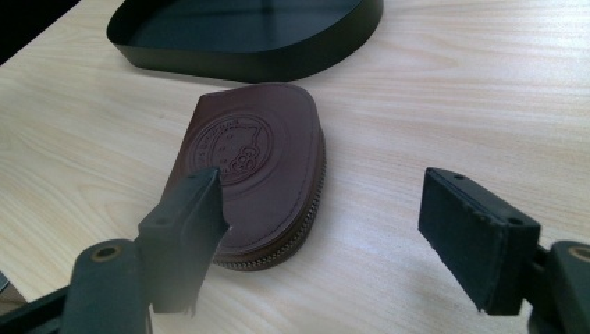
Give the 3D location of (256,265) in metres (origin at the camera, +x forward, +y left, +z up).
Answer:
(0.145, 0.018, -0.047)

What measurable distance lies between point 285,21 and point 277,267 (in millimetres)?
214

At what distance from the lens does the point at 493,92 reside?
6.62 inches

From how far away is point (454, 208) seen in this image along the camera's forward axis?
8.0 cm

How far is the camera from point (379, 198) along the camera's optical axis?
15.6 cm

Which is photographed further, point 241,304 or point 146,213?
point 146,213

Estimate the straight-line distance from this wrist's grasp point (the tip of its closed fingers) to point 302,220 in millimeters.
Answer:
35

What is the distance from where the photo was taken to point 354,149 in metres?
0.176

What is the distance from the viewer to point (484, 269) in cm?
6.9

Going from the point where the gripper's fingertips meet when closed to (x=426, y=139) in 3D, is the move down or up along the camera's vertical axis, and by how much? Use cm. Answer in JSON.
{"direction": "up", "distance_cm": 2.1}

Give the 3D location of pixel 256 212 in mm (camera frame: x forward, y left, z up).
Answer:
(143, 18, -21)

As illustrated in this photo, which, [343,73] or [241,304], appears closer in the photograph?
[241,304]

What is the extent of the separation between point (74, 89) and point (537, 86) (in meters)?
0.412

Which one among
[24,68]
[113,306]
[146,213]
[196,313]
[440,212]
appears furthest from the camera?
[24,68]

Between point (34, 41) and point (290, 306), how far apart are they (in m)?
0.580

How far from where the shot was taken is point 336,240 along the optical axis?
15.0cm

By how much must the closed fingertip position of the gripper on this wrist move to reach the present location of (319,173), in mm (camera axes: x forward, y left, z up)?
(42, -4, 3)

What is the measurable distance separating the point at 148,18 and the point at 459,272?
16.36 inches

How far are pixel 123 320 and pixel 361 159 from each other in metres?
0.143

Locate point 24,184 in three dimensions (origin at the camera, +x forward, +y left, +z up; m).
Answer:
(0.260, 0.234, -0.015)

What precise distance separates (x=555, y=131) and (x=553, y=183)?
30 mm

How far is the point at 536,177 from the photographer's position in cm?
13.8

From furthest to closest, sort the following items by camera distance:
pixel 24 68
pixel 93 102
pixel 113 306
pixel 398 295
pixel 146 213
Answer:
pixel 24 68 > pixel 93 102 > pixel 146 213 > pixel 398 295 > pixel 113 306

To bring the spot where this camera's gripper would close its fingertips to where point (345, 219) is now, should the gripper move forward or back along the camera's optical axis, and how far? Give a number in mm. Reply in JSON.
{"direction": "forward", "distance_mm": 42}

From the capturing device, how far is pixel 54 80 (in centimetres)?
36.2

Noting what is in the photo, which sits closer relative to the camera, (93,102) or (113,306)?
(113,306)

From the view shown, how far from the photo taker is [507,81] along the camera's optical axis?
0.556 ft
